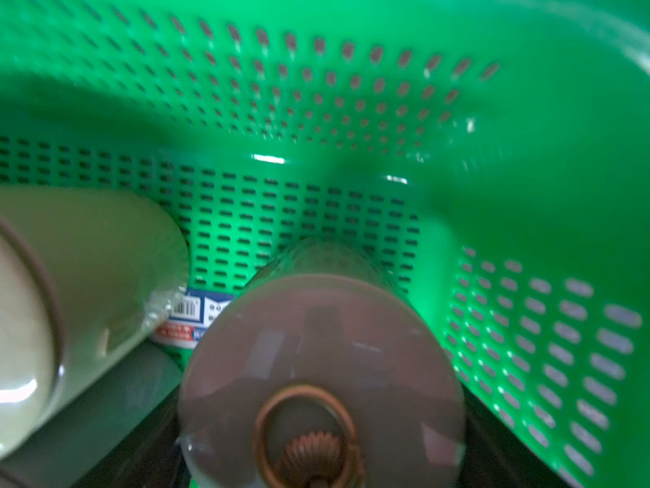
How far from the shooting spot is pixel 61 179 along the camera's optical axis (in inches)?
5.81

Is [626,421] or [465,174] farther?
[465,174]

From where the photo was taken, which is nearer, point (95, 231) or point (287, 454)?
point (287, 454)

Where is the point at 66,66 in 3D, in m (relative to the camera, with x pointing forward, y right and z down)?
(0.093, -0.093, -0.059)

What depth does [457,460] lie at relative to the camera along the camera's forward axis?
6.5cm

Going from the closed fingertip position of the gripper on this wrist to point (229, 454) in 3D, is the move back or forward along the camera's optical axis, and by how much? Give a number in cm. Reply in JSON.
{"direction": "back", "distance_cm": 3.3}

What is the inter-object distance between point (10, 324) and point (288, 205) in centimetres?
11.2

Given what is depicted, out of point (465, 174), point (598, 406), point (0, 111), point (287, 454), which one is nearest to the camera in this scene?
point (287, 454)

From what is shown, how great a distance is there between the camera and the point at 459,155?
4.32 inches

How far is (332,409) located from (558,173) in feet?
0.286

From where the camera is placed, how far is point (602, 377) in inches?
3.18

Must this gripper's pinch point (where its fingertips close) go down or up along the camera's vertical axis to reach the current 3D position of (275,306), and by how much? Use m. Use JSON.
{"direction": "up", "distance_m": 0.036}

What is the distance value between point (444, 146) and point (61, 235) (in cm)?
14.0

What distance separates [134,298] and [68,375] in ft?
0.107

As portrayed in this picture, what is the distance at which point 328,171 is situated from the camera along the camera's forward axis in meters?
0.148

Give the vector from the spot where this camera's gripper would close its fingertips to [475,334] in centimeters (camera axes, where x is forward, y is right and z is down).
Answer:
(3.2, 7.1, -1.1)

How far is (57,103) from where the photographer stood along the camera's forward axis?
12.5 centimetres

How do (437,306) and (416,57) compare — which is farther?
(437,306)

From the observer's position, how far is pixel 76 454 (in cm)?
10.0

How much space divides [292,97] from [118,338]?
0.354 feet

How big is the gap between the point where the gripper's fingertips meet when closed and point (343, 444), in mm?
35

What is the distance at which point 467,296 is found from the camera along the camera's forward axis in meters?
0.132

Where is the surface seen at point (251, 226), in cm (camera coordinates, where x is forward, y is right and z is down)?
(15.3, -4.2, -0.9)

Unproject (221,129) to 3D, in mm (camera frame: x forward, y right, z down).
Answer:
(131, -51, -52)

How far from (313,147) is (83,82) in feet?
0.313

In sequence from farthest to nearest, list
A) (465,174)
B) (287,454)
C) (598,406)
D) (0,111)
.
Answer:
(0,111) → (465,174) → (598,406) → (287,454)

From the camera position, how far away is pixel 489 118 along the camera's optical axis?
8.5cm
